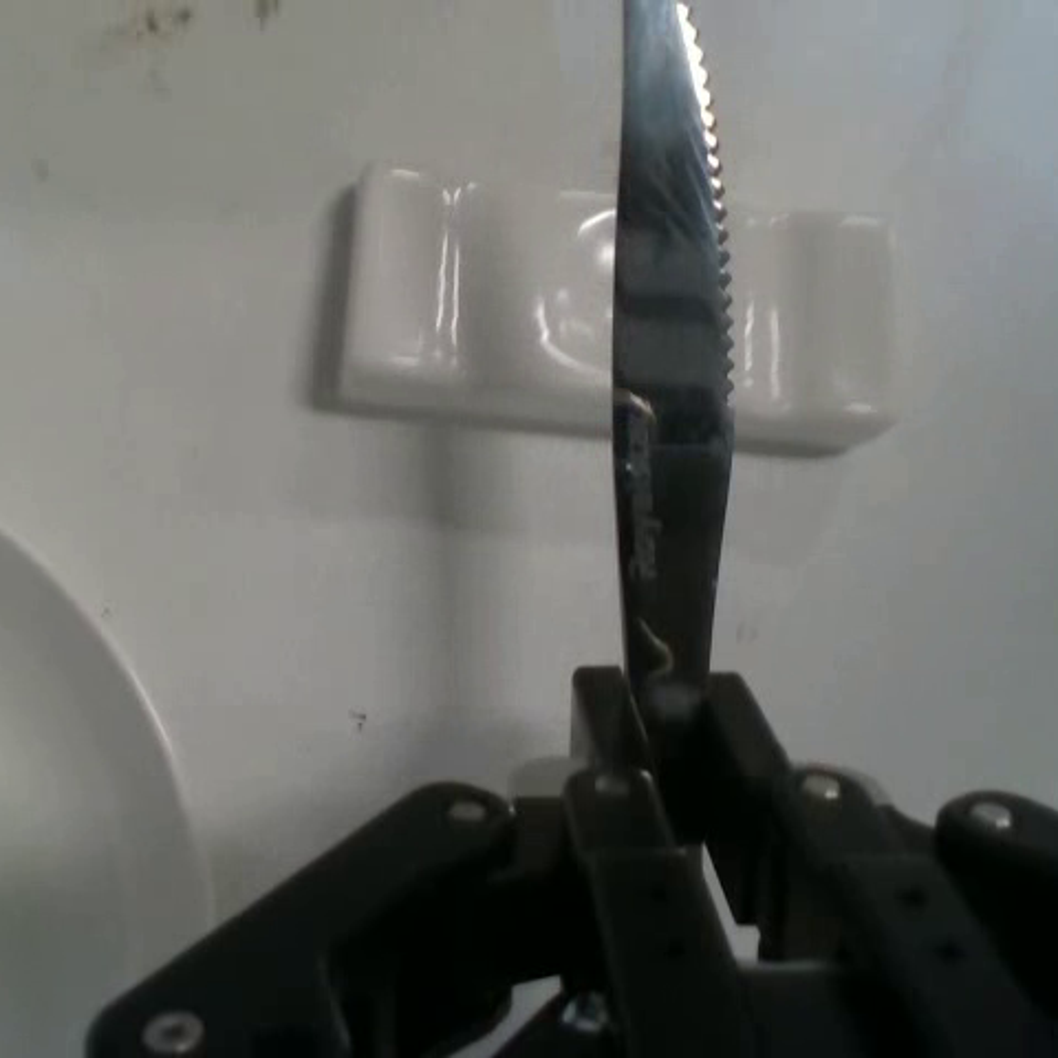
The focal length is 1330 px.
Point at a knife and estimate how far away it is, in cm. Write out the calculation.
Position in the image: (671, 258)
Opposite edges: (613, 351), (728, 351)
Size in pixels = 728 − 613 = 115 px
Real size ≈ 1.4 cm
Depth = focal length × real size ÷ size in pixels = 1330 × 1.4 ÷ 115 = 16.2 cm
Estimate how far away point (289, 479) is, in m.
0.245
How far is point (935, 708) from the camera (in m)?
0.257
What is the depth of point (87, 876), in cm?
22.7
